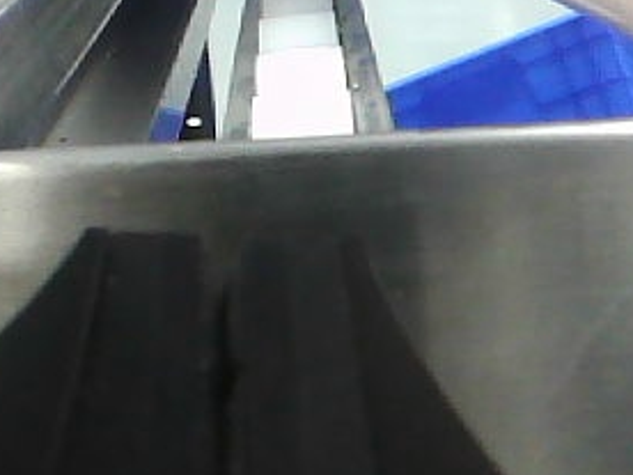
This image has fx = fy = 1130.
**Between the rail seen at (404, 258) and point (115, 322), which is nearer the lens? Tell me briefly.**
Point (115, 322).

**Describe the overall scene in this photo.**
A dark gripper sits in front of a wide, shiny grey metal surface that fills most of the view. Beyond its top edge are metal rails with white pieces lined up between two of them, and a bright blue object is at the upper right against a pale background.

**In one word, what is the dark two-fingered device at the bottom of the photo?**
Gripper

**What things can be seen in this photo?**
A dark two-fingered gripper, a wide grey metal surface, metal rails, a strip of white pieces between two rails, and a blue object.

